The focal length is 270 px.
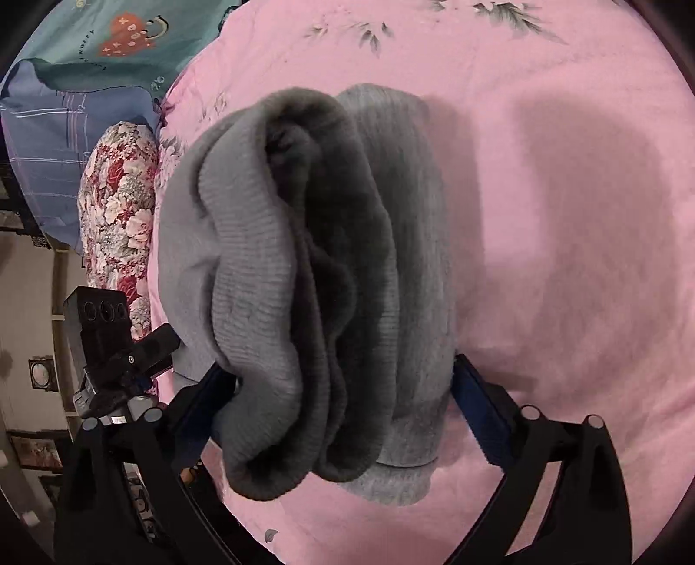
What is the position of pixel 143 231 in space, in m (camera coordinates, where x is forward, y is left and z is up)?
(0.452, 0.443, 0.115)

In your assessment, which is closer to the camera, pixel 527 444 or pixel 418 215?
pixel 527 444

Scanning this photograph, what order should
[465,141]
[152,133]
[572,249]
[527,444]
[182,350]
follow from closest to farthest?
[527,444] < [572,249] < [465,141] < [182,350] < [152,133]

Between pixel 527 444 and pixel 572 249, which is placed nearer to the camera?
pixel 527 444

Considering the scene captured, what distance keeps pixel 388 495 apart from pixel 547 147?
17.3 centimetres

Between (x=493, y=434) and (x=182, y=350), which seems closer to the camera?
(x=493, y=434)

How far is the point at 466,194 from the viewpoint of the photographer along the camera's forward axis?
0.11 metres

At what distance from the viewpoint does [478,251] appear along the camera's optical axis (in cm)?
10.7

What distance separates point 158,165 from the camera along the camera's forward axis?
1.452ft

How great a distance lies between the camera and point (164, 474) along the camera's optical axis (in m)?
0.04

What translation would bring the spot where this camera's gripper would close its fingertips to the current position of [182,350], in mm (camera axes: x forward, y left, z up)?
(75, 150, -24)

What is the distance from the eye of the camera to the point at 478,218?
106 mm

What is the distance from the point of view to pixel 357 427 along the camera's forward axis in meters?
0.08

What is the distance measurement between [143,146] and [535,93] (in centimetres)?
70.1

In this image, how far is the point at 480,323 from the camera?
0.11m

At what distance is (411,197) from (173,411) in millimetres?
109

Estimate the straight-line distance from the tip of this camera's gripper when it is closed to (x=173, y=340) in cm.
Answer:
17.8

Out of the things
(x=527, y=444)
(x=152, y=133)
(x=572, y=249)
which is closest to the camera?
(x=527, y=444)

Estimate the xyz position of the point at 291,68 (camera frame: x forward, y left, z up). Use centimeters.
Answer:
(18.4, 5.1, 19.9)

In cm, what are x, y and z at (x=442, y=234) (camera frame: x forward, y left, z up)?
(9.2, -3.5, 1.8)

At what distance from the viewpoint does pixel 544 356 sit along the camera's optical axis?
8.8cm

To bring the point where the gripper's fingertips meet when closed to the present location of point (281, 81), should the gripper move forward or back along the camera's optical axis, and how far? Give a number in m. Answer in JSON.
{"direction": "forward", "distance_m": 0.062}

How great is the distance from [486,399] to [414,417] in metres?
0.03

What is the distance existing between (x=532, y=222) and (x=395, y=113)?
0.237ft

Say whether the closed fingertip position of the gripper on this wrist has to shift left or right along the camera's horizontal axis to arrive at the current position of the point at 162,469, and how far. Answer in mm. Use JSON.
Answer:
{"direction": "left", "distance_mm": 47}

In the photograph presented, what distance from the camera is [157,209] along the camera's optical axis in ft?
1.43

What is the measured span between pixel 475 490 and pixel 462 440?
0.03 meters
